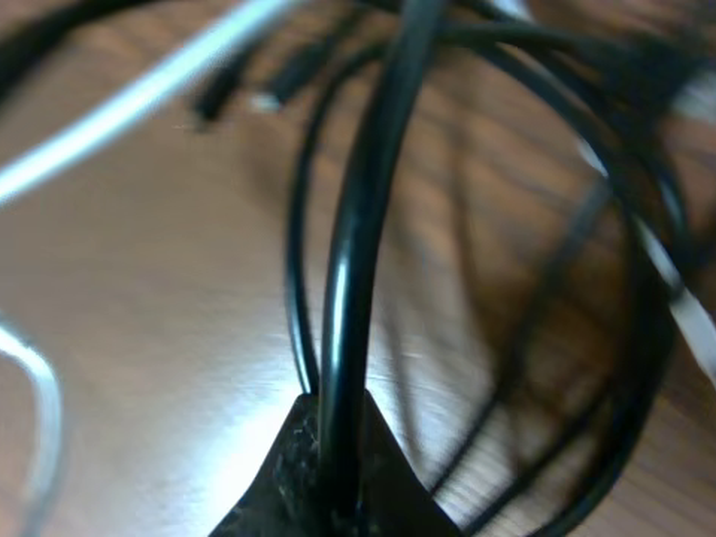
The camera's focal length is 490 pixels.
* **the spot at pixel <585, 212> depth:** 13.8 centimetres
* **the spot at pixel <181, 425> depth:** 17.4 centimetres
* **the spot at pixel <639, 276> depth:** 13.3 centimetres
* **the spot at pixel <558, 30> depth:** 14.3 centimetres
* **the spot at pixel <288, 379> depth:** 16.2 centimetres
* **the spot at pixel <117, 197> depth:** 19.0 centimetres
